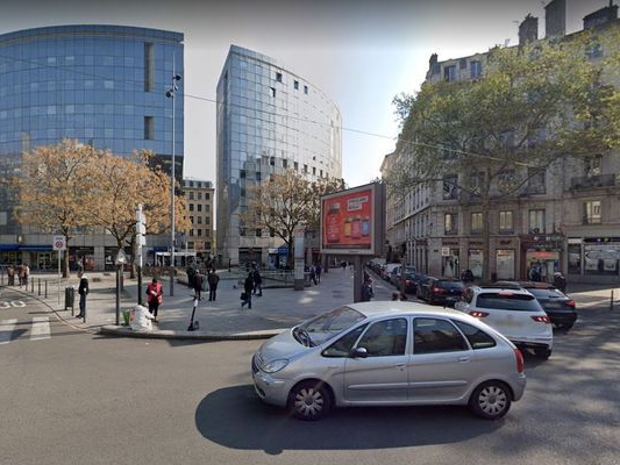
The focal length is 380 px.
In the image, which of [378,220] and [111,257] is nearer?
[378,220]

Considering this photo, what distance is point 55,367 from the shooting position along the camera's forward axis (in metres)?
7.52

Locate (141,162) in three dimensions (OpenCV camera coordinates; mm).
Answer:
(-14572, -6077, 32235)

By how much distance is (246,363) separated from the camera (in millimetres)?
8064

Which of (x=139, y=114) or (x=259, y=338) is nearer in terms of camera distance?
(x=259, y=338)

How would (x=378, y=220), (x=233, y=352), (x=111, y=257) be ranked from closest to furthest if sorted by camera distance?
(x=233, y=352)
(x=378, y=220)
(x=111, y=257)

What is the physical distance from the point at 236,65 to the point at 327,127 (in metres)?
24.0

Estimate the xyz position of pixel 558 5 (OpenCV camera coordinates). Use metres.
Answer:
(23.30, -21.32, 36.18)

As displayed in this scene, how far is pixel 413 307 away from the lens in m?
5.90

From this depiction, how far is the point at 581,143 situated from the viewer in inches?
945

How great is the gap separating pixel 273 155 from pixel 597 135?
49.4 meters

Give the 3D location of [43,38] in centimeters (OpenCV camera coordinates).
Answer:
(-3995, -2904, 5555)

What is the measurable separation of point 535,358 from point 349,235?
21.7ft

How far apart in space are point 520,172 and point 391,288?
14609 mm

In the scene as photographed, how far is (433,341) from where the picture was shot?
534cm

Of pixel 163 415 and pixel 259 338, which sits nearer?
pixel 163 415

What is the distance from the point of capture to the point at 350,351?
517 centimetres

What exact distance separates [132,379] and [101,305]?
11.8 meters

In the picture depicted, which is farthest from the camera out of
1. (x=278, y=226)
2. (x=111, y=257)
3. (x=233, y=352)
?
(x=111, y=257)

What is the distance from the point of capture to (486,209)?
28.0m

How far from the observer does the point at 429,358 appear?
17.1 feet

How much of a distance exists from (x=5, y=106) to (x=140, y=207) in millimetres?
61552

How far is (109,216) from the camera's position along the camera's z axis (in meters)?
26.6
